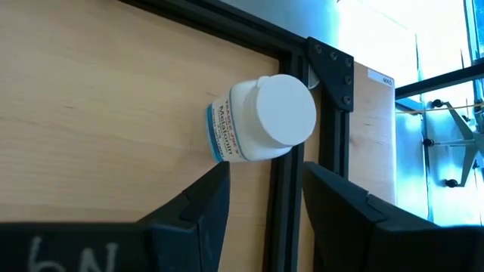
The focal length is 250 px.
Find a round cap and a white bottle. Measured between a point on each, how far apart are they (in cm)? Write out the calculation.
Round cap: at (284, 101), depth: about 13.1 cm
White bottle: at (261, 118), depth: about 12.4 cm
Gap across the image: about 1.6 cm
Depth gap = 13.1 - 12.4 = 0.7 cm
Straight-line distance = sqrt(gap across the image^2 + depth gap^2) = sqrt(1.6^2 + 0.7^2) = 1.7 cm
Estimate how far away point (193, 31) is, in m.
0.203
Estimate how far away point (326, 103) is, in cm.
24.8
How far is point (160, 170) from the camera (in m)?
0.177
